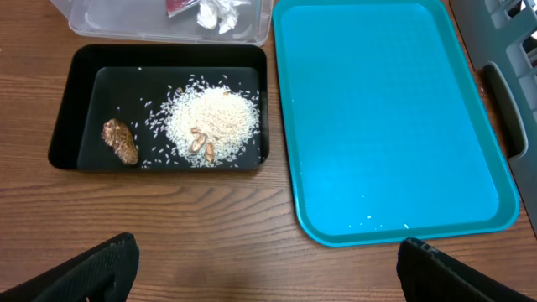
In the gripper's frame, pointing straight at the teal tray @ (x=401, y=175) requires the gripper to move down.
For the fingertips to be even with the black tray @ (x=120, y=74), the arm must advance 13.7 inches.
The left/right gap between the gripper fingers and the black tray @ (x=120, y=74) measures 8.9 inches to the left.
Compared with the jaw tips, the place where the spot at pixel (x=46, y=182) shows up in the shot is higher.
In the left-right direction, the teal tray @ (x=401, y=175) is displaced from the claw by 7.3 inches to the right.
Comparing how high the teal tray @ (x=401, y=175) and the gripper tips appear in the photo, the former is higher.
